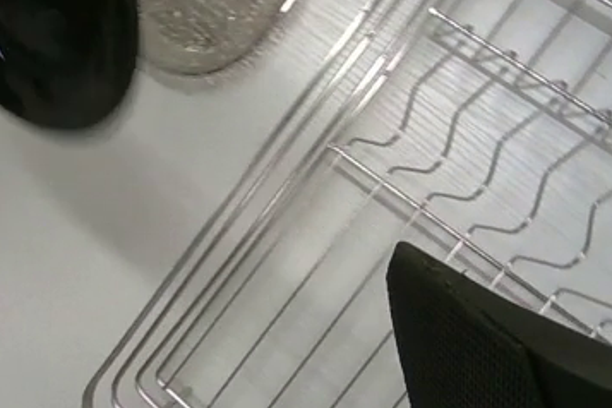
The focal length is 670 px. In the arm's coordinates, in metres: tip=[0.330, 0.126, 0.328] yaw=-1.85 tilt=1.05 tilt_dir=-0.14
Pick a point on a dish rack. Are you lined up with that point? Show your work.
Dish rack: at (540, 107)
Spot straight below the gripper: (313, 271)
Gap right in the image ≈ 0.147 m
Gap up in the image ≈ 0.105 m
Image right, in the arm's axes = (cos(yaw), sin(yaw)) = (cos(-1.85), sin(-1.85)) = (-0.276, -0.961)
Image up, in the arm's axes = (-sin(yaw), cos(yaw)) = (0.961, -0.276)
Move = gap right * image right + gap up * image up = 0.147 * (-0.276, -0.961) + 0.105 * (0.961, -0.276) = (0.060, -0.170) m
New position = tip + move = (0.330, 0.126) + (0.060, -0.170) = (0.390, -0.044) m
Distance to move = sqrt(0.060^2 + (-0.170)^2) = 0.180 m
Lined up (within 0.02 m)? 0.180 >= 0.02, so no
